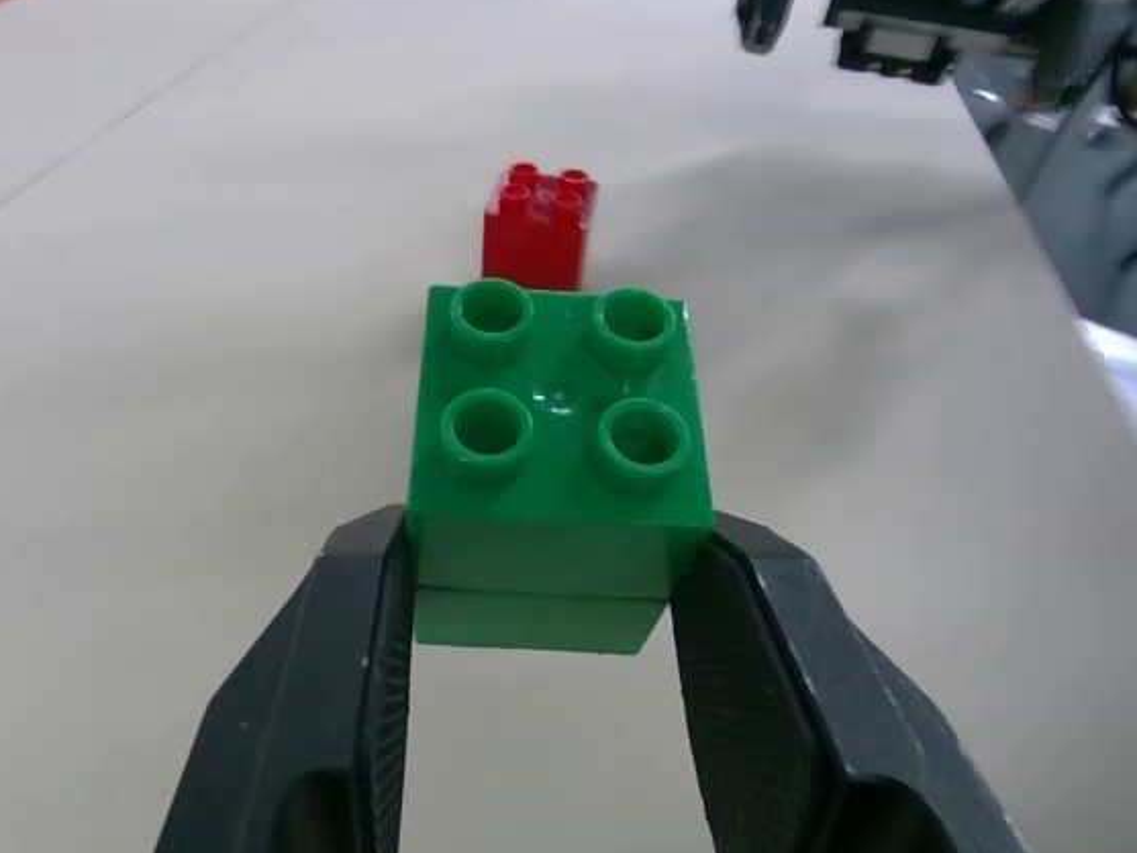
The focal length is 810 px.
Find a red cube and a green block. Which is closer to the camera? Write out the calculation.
Red cube: pixel (539, 213), depth: about 26.6 cm
Green block: pixel (558, 458), depth: about 8.9 cm
Comparison: 8.9 < 26.6
Answer: green block
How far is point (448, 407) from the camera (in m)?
0.093
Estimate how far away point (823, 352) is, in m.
0.272
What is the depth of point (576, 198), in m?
0.265
